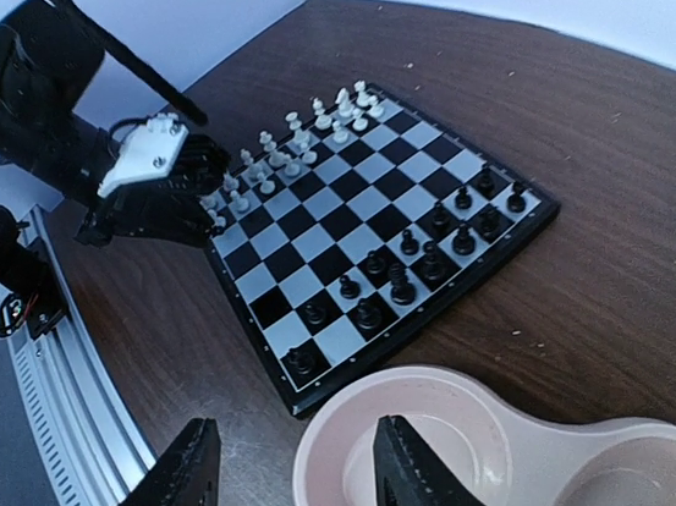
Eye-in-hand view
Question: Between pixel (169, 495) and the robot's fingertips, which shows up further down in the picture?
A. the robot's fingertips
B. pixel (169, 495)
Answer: B

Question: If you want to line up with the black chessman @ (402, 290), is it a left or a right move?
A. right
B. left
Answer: A

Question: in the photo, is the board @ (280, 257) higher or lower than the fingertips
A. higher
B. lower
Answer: A

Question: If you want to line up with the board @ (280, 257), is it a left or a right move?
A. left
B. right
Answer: A

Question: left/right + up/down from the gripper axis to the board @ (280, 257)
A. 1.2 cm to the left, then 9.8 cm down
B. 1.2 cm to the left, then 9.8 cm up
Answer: A

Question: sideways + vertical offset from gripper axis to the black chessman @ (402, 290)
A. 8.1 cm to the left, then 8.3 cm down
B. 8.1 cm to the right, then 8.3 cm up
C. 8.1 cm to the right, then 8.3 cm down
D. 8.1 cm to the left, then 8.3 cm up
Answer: C

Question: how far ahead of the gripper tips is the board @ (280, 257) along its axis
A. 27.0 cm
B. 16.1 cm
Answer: A

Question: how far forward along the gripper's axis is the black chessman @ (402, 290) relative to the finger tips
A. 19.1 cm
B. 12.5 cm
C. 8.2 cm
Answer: A

